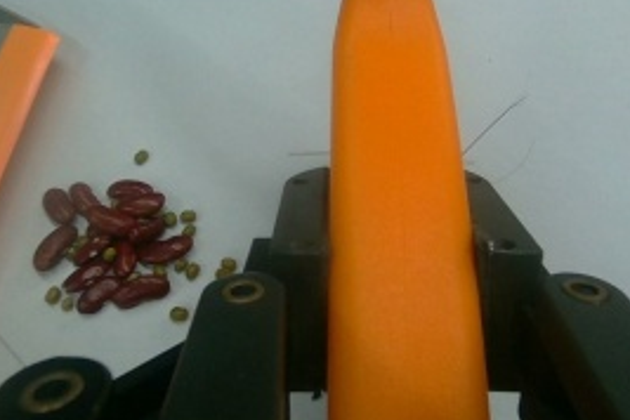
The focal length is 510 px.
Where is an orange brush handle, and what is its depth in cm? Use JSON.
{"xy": [404, 340], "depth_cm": 7.3}
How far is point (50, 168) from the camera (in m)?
0.189
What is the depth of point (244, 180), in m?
0.188
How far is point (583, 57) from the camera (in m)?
0.223
